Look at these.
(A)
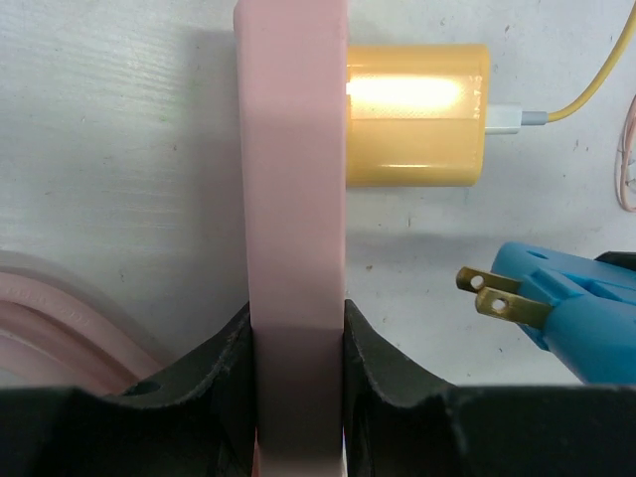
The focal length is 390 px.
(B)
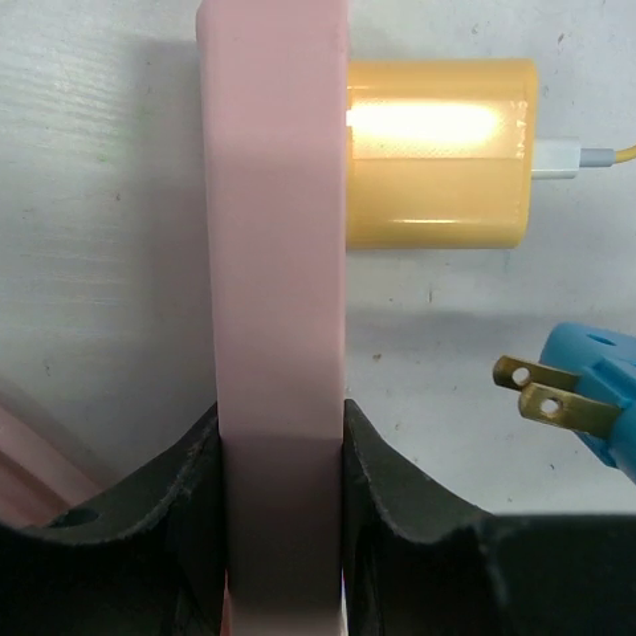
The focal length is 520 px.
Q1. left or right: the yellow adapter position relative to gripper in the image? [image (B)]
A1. Right

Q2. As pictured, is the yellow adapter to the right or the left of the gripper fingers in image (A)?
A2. Right

